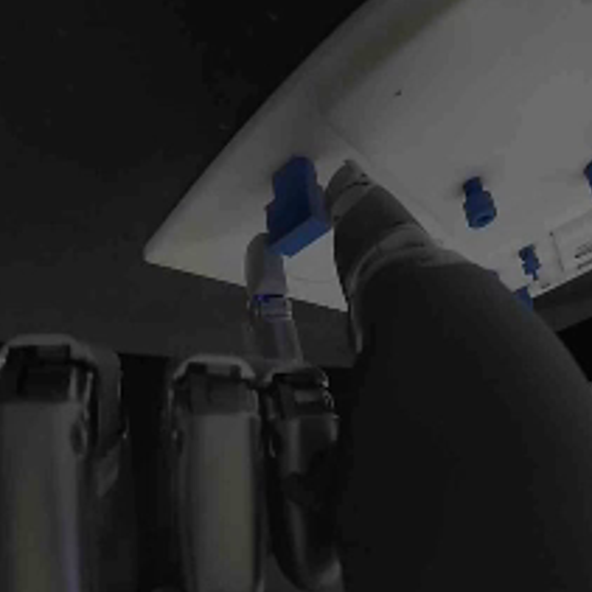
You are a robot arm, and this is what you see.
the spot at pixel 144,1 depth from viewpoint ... 8.6 cm
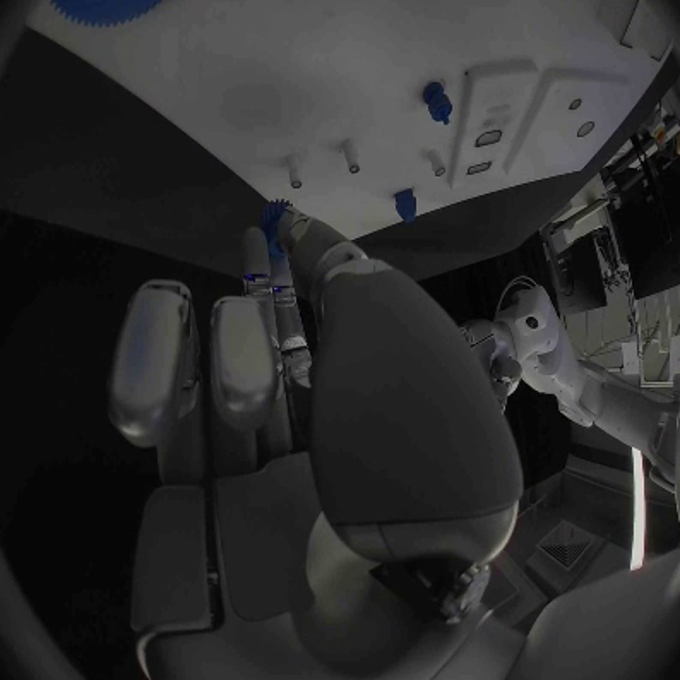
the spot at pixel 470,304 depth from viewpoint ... 104.3 cm
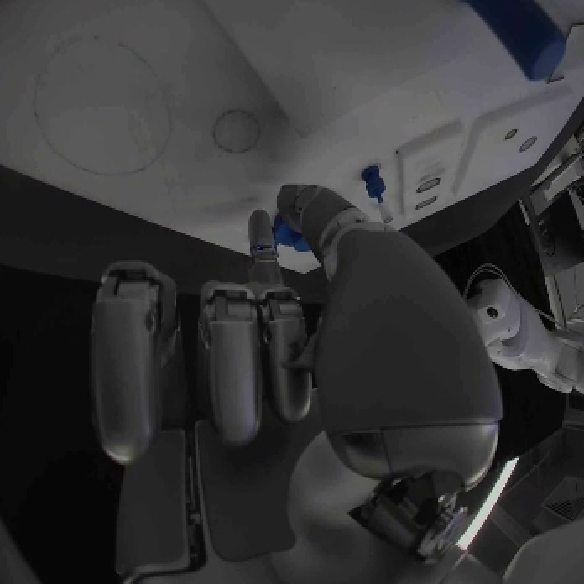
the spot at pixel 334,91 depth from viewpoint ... 7.3 cm
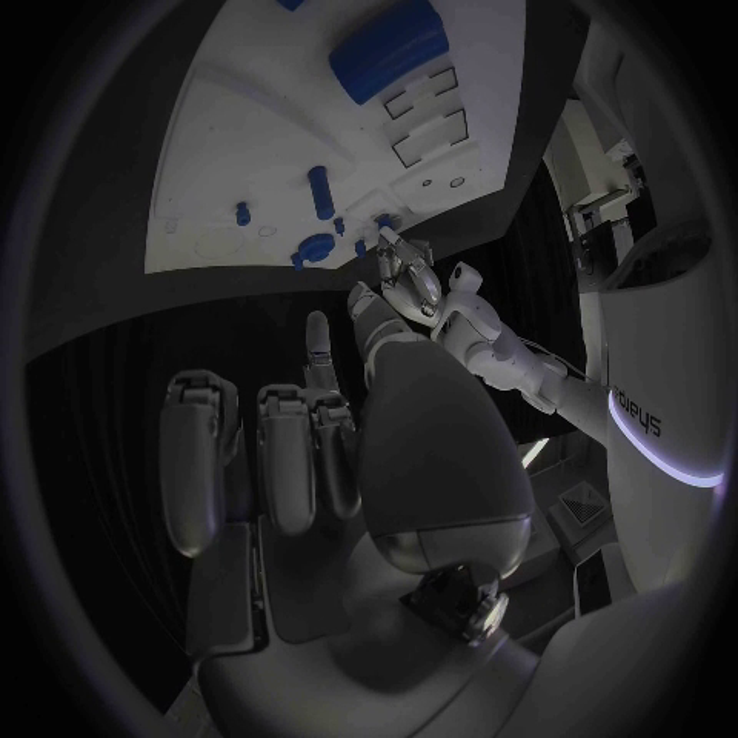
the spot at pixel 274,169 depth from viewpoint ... 12.4 cm
